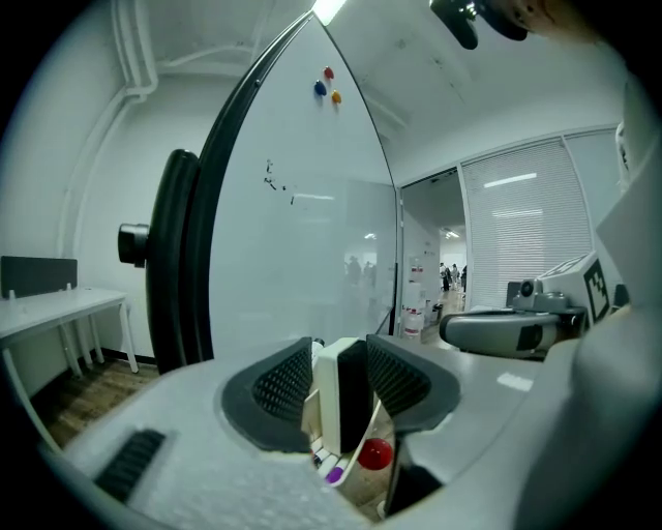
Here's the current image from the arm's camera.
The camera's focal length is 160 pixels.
1. How far away does the surface at (x=349, y=214) sit from the point where this was shot?
Roughly 299 millimetres.
2. Checking: how far is the surface at (x=340, y=172) from the surface at (x=372, y=273)?
Roughly 325 millimetres.
3. How much distance separates the camera from the surface at (x=467, y=230)?
Roughly 1337 millimetres.
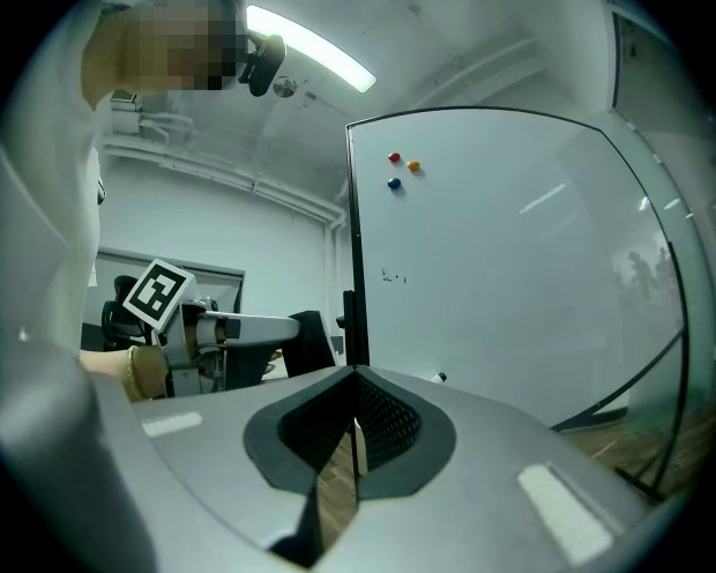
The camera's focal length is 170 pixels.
4. How far away does the surface at (x=377, y=161) sit from the point where this was shot?
Roughly 388 millimetres.
5. Checking: how far is the surface at (x=377, y=161) from the surface at (x=261, y=158)?
Roughly 2603 millimetres.
6. How much distance separates the camera from the surface at (x=261, y=158)?
Roughly 1965 millimetres.
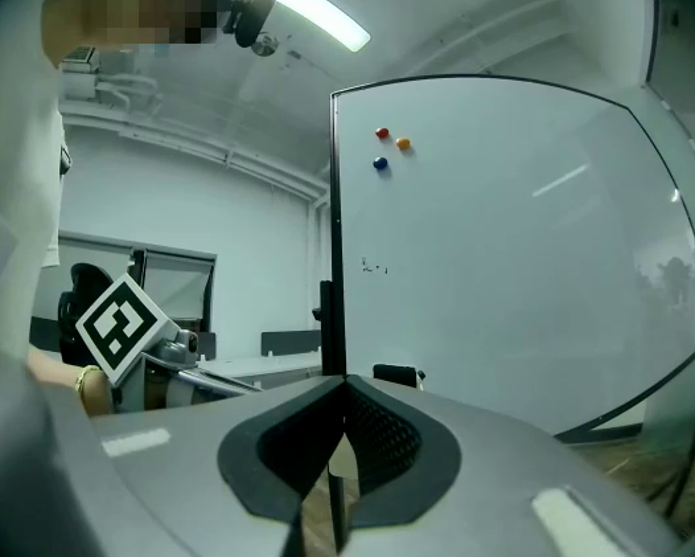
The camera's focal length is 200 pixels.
7. How far away does the surface at (x=193, y=259) sit from the point where this was shot?
Roughly 1727 millimetres.
8. Checking: how far is the surface at (x=193, y=259) from the surface at (x=225, y=234)?
Roughly 415 millimetres.
9. How much distance separates the camera from the surface at (x=222, y=241)?
Roughly 1837 millimetres.
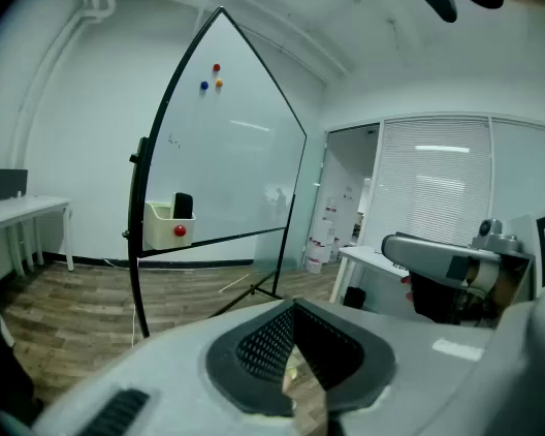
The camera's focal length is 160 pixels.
10. How far away does the surface at (x=178, y=238) sit from the point where this was shot?
Roughly 385 millimetres.
11. Checking: how far is the surface at (x=178, y=238) from the surface at (x=345, y=182)?
Roughly 3117 millimetres.
12. How much distance separates the camera from the surface at (x=338, y=99)?
Roughly 2095 millimetres.
